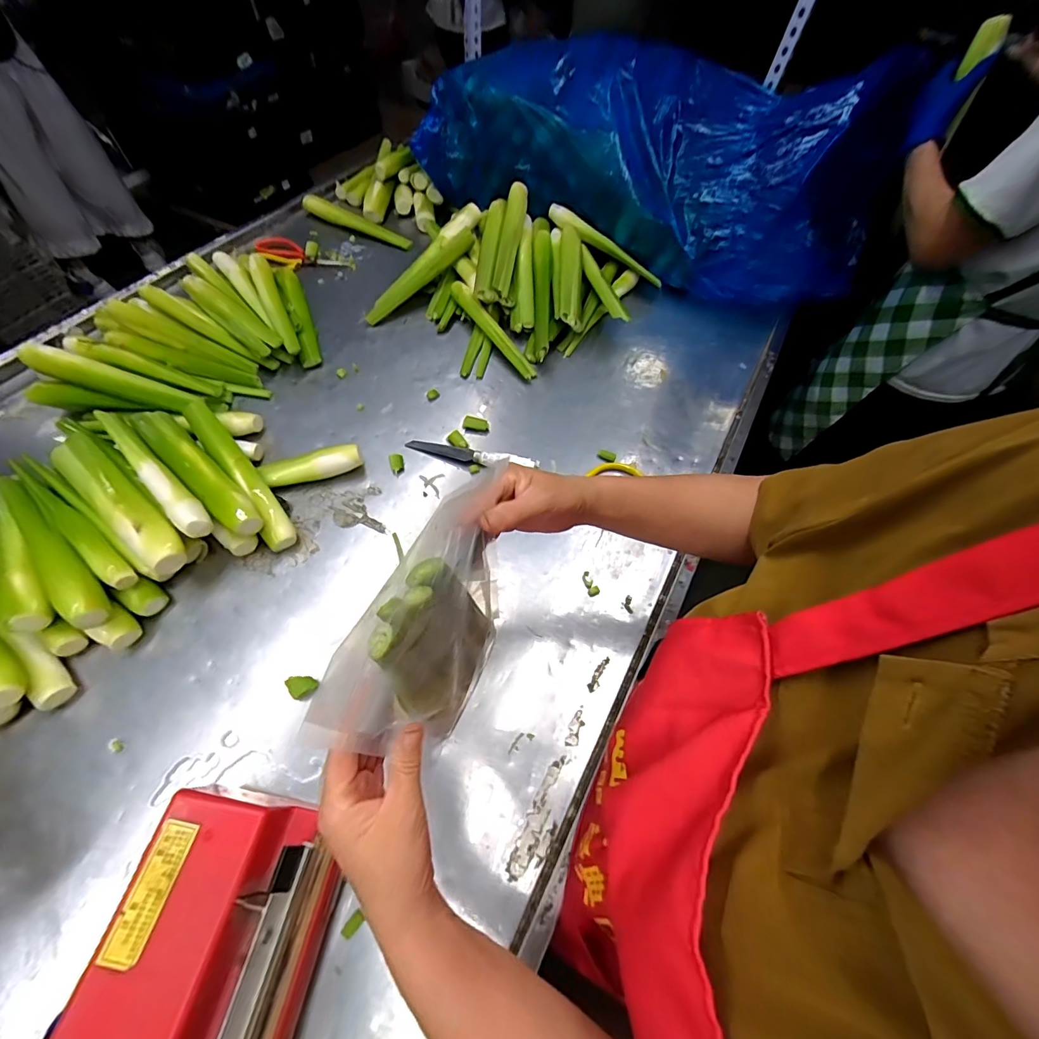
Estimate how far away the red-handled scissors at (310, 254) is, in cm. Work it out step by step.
Edges: (253, 249), (352, 261)
Physical span across the view ≈ 20.8 cm
Span in pixels = sqrt((352 - 253)^2 + (261 - 249)^2) = 100 px
Focal length ≈ 440 px
Depth = focal length * physical span / span in pixels = 440 * 20.8 / 100 = 91.5 cm
